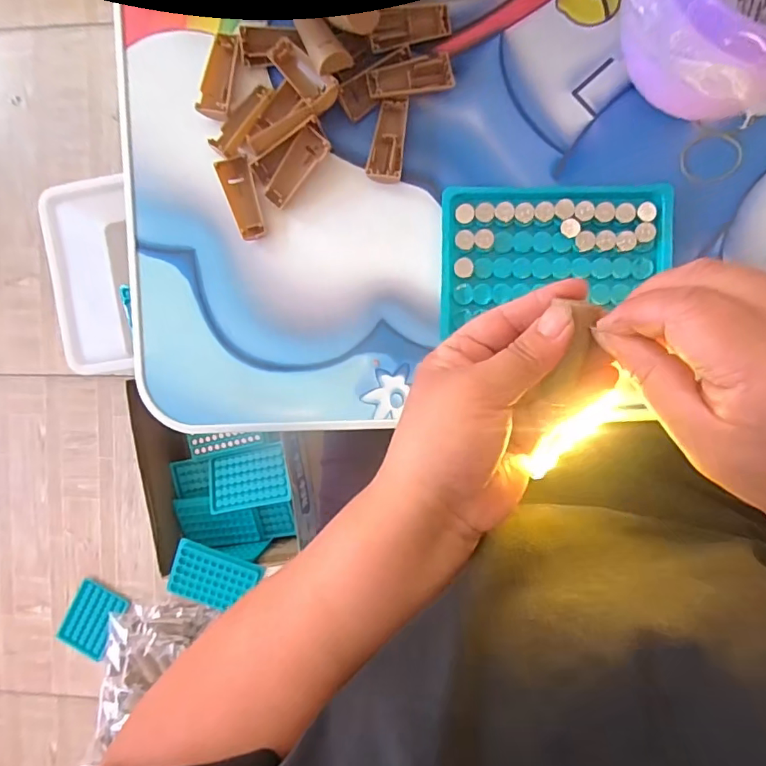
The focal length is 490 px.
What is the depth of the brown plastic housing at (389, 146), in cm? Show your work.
Opposite edges: (391, 99), (383, 182)
True size: about 5.1 cm
Apparent size = sqrt((391 - 383)^2 + (182 - 99)^2) = 83 px
Depth = focal length * true size / apparent size = 490 * 5.1 / 83 = 30.1 cm
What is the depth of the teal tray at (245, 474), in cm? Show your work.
Opposite edges: (209, 485), (287, 472)
True size: about 12.8 cm
Apparent size = sqrt((287 - 209)^2 + (485 - 472)^2) = 79 px
Depth = focal length * true size / apparent size = 490 * 12.8 / 79 = 79.4 cm
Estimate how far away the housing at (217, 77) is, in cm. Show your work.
Opposite edges: (230, 35), (209, 118)
True size: about 5.3 cm
Apparent size = sqrt((230 - 209)^2 + (118 - 35)^2) = 86 px
Depth = focal length * true size / apparent size = 490 * 5.3 / 86 = 30.2 cm
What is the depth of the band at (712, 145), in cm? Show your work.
Opposite edges: (679, 155), (744, 155)
True size: about 3.8 cm
Apparent size = 744 - 679 = 65 px
Depth = focal length * true size / apparent size = 490 * 3.8 / 65 = 28.6 cm
